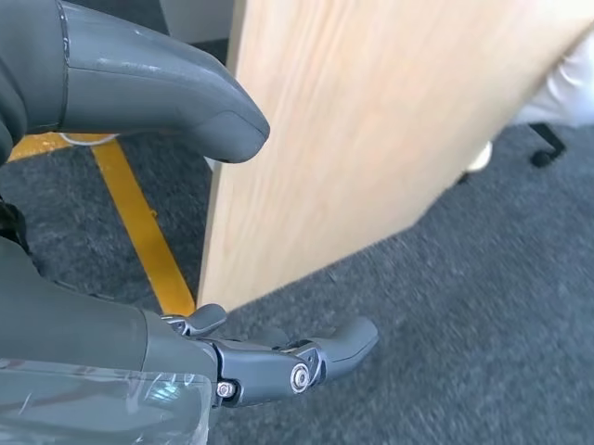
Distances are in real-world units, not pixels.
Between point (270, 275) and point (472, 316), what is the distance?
18.59 inches

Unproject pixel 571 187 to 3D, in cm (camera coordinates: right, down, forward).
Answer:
(78.1, -9.9, 119.4)

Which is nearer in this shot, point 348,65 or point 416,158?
point 348,65

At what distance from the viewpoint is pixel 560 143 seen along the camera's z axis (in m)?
1.189

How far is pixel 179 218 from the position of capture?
2.899 feet

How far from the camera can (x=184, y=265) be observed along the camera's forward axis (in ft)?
2.710

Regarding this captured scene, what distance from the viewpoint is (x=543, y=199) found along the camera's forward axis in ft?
3.751

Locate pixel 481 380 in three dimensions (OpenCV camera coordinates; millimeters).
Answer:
(369, 319, 824)

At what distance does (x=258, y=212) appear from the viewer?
0.522 m

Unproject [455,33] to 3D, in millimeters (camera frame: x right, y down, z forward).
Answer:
(164, -197, 430)

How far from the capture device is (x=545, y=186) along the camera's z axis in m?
1.175

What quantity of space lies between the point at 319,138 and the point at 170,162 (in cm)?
60.6

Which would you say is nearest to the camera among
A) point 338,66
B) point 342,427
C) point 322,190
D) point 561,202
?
point 338,66

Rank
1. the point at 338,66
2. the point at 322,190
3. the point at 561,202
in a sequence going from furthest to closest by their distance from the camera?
1. the point at 561,202
2. the point at 322,190
3. the point at 338,66

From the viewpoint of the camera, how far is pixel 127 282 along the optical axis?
2.557 ft

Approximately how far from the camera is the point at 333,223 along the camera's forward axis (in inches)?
27.65

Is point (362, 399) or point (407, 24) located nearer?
point (407, 24)

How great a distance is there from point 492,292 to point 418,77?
66.2 cm

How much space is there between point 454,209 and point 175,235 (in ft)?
2.303

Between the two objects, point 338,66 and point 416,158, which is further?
point 416,158

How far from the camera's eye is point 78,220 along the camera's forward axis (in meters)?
0.829

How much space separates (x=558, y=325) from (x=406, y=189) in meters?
0.518

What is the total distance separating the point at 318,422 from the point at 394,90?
57.6 centimetres
